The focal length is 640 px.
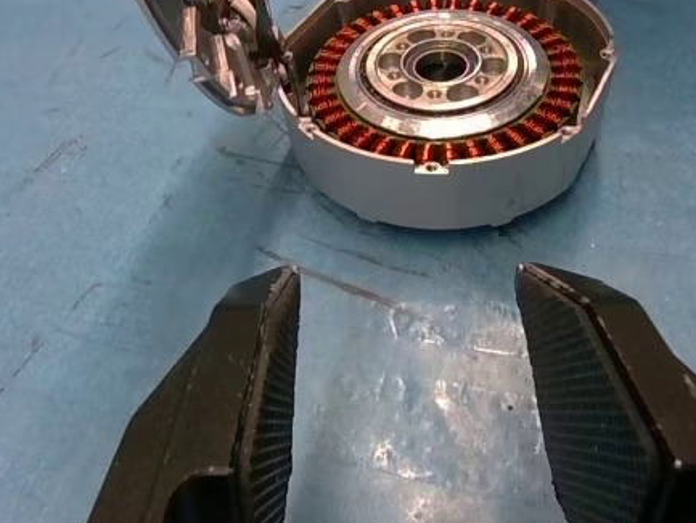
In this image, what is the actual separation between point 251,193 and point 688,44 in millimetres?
158

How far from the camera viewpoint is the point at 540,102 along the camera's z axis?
6.42 inches

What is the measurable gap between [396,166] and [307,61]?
2.47 inches

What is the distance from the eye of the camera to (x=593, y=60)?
0.566 ft

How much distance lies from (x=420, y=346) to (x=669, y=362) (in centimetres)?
8.1

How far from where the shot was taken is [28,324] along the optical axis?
0.562 feet

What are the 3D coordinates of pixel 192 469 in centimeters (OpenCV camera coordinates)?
(-1.5, 2.1, 6.4)

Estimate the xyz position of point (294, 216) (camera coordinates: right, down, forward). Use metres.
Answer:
(-0.015, -0.013, 0.185)

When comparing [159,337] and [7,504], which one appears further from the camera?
[159,337]

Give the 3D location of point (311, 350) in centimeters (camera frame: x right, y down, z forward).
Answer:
(-0.9, 2.1, 15.5)

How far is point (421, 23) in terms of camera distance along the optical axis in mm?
190

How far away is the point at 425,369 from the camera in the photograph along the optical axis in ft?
0.484

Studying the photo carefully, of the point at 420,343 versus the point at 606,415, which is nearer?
the point at 606,415

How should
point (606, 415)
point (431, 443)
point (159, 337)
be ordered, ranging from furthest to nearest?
point (159, 337) > point (431, 443) > point (606, 415)

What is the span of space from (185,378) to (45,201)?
152 mm

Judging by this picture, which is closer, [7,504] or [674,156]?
[7,504]

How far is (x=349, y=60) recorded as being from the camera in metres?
0.183

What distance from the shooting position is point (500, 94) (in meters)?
0.165

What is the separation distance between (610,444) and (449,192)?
0.282ft

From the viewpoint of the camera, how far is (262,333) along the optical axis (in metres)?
0.081

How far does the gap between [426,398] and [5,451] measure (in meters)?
0.097

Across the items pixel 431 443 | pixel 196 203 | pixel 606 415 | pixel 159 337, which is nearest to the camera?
pixel 606 415

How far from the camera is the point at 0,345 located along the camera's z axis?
168 mm
